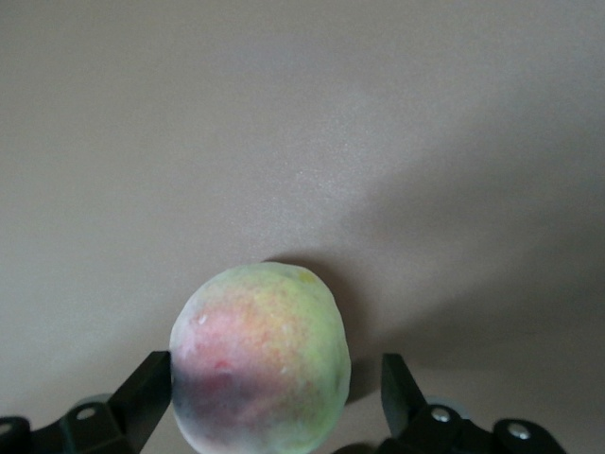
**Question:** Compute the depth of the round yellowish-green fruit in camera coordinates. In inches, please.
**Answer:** 5.0 inches

